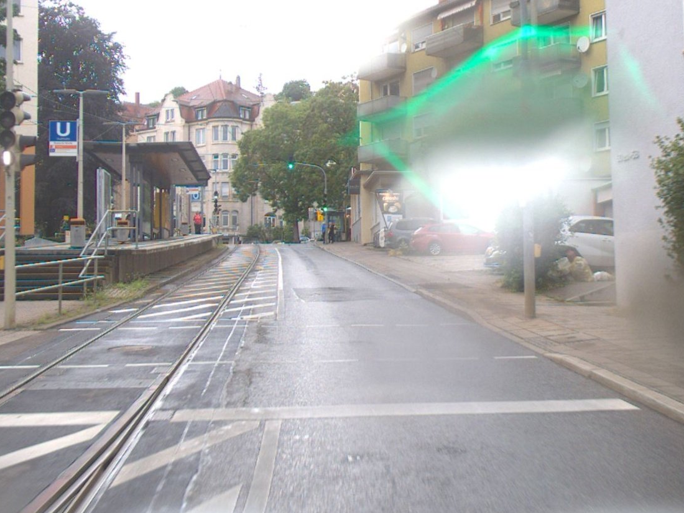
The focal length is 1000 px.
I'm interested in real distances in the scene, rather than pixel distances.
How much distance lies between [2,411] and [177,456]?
2.46 meters

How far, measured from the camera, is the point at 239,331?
14.5 meters

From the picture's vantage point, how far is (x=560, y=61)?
52.1 metres

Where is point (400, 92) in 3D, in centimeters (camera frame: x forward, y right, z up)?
(6701, 390, 1050)

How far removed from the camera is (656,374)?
9.36 meters

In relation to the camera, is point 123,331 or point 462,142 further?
point 462,142

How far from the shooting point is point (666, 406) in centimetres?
812

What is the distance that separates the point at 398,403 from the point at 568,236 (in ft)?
53.5

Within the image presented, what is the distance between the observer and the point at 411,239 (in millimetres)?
49386

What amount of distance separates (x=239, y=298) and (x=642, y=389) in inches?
516

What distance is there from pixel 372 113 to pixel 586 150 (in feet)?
61.5

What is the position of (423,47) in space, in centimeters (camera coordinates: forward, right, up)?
(6502, 533, 1303)

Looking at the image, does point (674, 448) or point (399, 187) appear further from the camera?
point (399, 187)

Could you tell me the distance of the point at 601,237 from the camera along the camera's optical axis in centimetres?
2404

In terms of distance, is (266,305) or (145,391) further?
(266,305)

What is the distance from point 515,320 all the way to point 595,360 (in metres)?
5.03

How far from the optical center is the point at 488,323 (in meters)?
15.3

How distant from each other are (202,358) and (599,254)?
1485cm

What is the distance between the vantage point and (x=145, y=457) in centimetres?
673

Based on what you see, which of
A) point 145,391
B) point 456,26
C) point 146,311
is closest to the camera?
point 145,391

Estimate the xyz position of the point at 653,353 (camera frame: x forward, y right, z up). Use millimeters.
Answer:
(10795, 3383, -1008)

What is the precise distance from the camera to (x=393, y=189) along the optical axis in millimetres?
53982

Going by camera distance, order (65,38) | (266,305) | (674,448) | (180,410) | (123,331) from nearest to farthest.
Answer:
1. (674,448)
2. (180,410)
3. (123,331)
4. (266,305)
5. (65,38)
